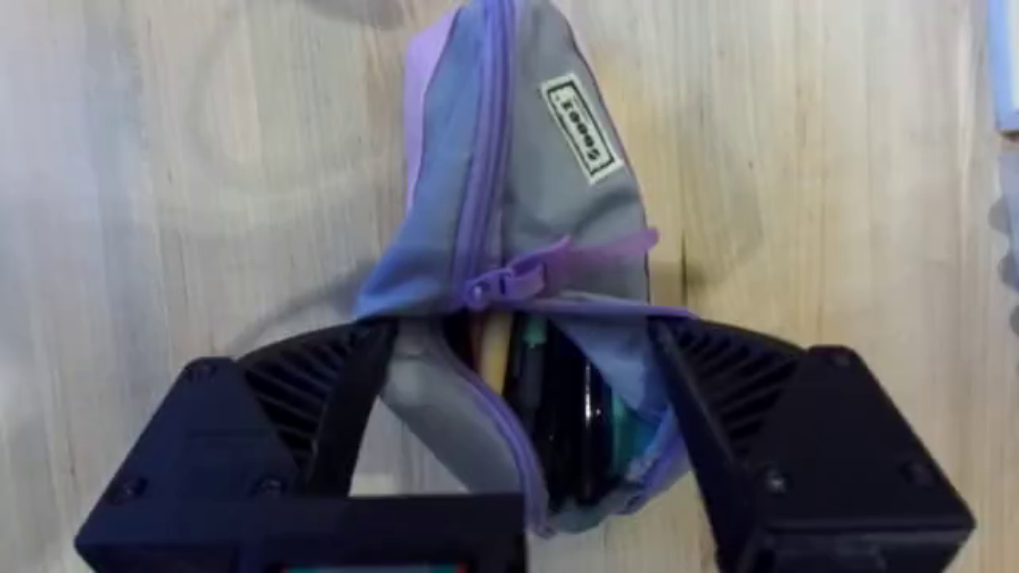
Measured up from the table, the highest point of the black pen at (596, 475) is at seventy-seven millimetres.
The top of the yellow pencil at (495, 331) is eighty-three millimetres above the table.
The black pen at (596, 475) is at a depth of one hundred ninety-two millimetres.
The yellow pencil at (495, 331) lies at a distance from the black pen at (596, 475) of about sixty millimetres.
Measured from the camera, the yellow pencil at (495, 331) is one hundred eighty millimetres away.
